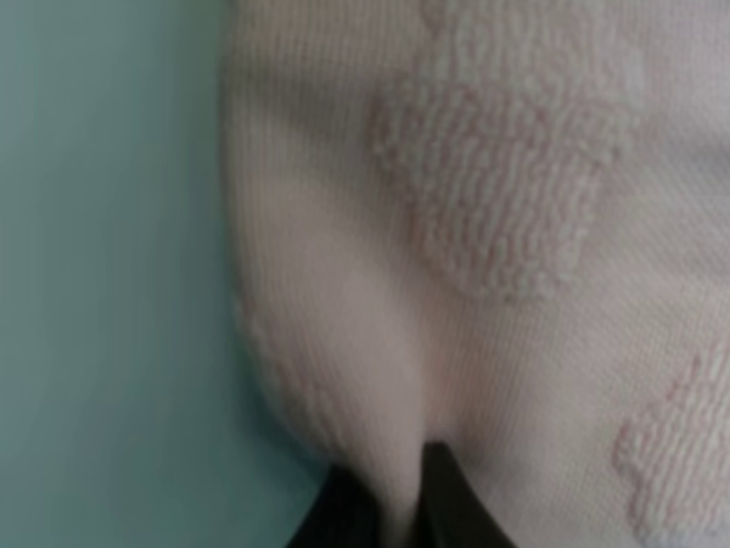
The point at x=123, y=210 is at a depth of 9.9 centimetres.
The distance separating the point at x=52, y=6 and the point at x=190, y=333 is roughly 4.5 centimetres.
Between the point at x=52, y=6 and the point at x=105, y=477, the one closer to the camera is the point at x=52, y=6.
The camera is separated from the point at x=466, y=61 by 9.1 centimetres.
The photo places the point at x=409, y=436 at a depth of 9.8 centimetres.
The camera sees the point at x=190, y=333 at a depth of 10.5 centimetres.
